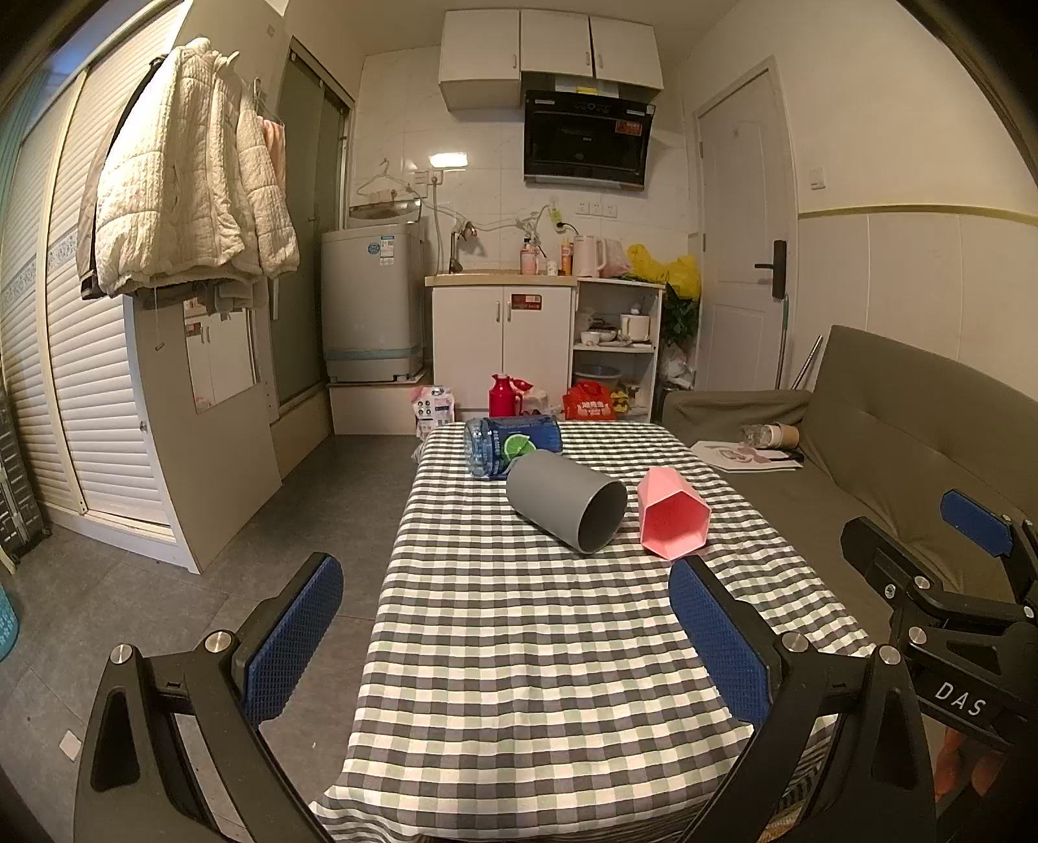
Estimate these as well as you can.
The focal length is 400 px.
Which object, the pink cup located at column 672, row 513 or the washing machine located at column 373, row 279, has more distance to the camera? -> The washing machine
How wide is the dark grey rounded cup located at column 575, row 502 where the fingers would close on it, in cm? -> 6.7cm
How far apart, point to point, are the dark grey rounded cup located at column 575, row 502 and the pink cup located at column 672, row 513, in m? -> 0.102m
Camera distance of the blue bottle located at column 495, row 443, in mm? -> 457mm
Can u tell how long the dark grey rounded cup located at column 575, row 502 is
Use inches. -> 4.6in
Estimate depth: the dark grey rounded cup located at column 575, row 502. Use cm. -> 32.8cm
